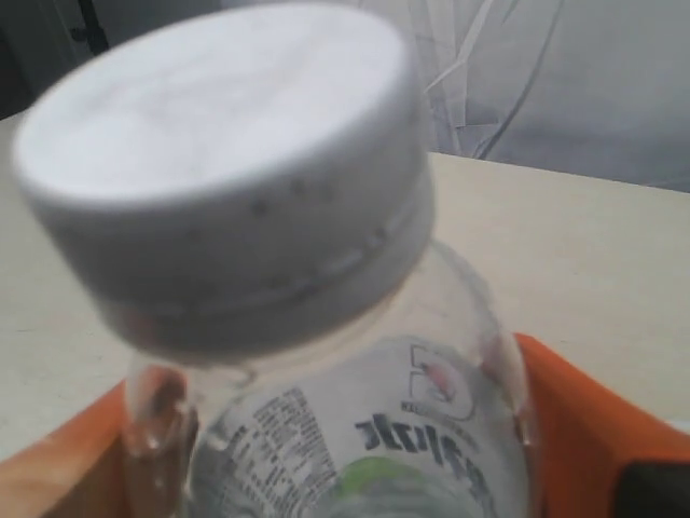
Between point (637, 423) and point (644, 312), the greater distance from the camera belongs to point (644, 312).
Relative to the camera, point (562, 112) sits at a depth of 49 cm.
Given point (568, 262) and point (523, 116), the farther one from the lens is point (523, 116).
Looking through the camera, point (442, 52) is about 51 cm away.
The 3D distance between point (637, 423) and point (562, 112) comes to 46 cm.
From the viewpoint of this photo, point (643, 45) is 43 cm away.
